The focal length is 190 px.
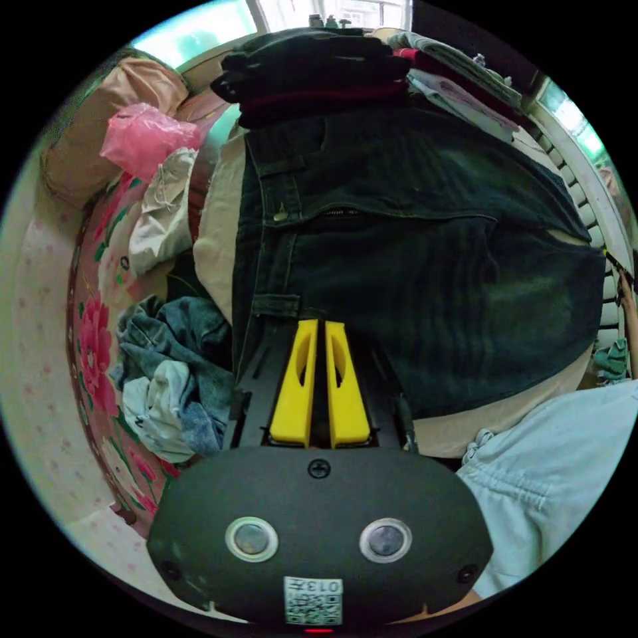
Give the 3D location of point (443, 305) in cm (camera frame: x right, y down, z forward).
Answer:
(16.1, -2.5, 21.5)

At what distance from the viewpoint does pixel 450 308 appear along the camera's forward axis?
0.21 metres

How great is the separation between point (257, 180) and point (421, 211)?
10.69 inches

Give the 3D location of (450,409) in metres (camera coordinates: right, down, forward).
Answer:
(0.189, 0.125, 0.217)

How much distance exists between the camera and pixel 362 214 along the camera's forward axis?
22.3 cm

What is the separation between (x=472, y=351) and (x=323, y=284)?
0.23m

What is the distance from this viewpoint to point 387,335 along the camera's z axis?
22.4 centimetres

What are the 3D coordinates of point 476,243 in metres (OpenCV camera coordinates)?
(0.220, -0.115, 0.196)

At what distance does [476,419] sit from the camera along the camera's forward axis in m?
0.22

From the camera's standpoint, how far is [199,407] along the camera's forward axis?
0.23 m

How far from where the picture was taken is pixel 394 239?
0.22 metres

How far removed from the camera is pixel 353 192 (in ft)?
0.75

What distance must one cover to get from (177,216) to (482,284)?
641 millimetres

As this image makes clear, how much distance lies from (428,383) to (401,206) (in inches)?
9.80

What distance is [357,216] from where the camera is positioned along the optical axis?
22.4cm

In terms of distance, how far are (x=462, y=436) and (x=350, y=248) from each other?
351mm

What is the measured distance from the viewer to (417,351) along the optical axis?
219 millimetres

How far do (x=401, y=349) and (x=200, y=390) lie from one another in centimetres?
31.4
